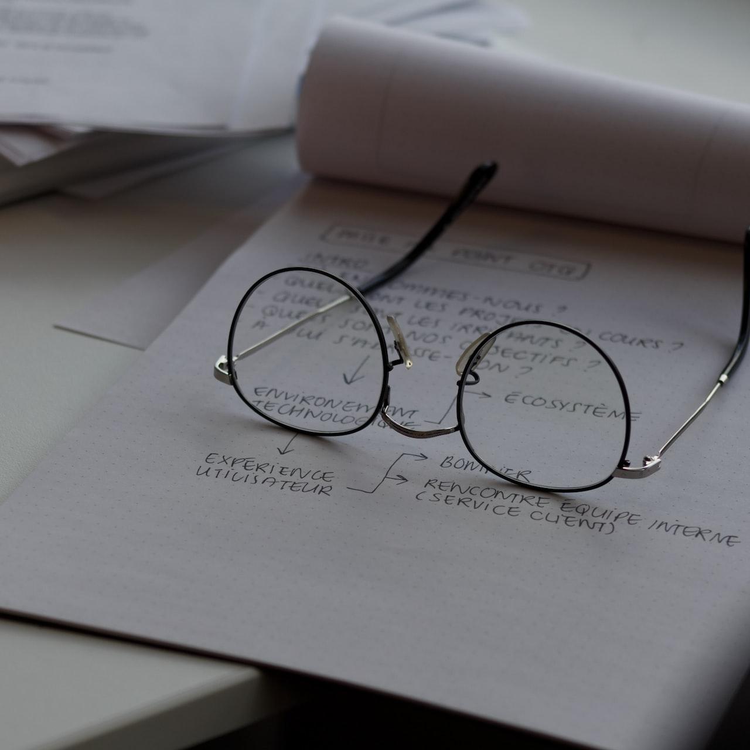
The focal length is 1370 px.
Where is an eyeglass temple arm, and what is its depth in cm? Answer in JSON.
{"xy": [391, 272], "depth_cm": 40.7}
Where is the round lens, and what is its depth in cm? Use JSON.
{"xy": [544, 408], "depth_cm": 35.2}
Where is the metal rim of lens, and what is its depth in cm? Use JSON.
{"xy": [589, 343], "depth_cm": 33.7}
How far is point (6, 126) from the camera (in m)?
0.419
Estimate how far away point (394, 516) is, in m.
0.319
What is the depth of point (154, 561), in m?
0.305
